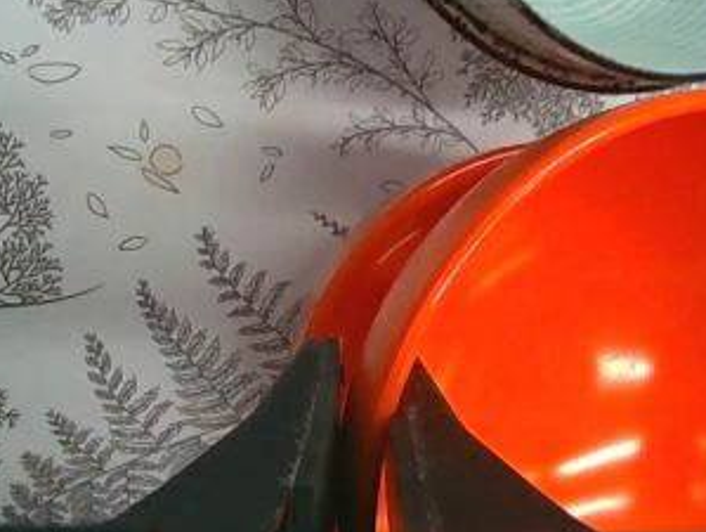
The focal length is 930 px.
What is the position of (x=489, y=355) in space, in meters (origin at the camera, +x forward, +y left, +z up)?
(0.175, -0.026, -0.017)

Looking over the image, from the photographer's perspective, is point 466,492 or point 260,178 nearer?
point 466,492

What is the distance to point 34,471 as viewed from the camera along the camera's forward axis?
228 millimetres

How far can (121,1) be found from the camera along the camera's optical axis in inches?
8.35

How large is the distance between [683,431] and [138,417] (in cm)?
12.9

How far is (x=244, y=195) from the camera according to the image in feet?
0.751

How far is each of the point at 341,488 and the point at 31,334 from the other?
0.126 meters

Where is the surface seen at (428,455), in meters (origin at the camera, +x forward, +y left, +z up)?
(0.098, -0.008, -0.020)

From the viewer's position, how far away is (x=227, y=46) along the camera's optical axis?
0.221 meters

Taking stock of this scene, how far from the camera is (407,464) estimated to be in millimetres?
97

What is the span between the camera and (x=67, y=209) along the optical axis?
0.218 metres

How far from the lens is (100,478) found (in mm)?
233

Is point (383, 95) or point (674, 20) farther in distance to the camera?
point (383, 95)

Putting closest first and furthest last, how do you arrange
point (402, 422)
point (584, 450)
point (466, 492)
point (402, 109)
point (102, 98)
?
point (466, 492) → point (402, 422) → point (584, 450) → point (102, 98) → point (402, 109)

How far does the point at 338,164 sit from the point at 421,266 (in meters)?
0.111

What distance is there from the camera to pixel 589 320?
177 mm

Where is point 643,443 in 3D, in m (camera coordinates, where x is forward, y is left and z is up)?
(0.184, -0.058, -0.035)

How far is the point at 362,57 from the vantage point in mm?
231

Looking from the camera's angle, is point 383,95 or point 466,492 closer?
point 466,492

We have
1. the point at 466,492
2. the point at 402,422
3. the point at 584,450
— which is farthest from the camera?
the point at 584,450

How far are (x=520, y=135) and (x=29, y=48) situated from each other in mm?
124

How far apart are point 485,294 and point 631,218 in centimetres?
3.0

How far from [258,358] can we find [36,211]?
2.56 inches
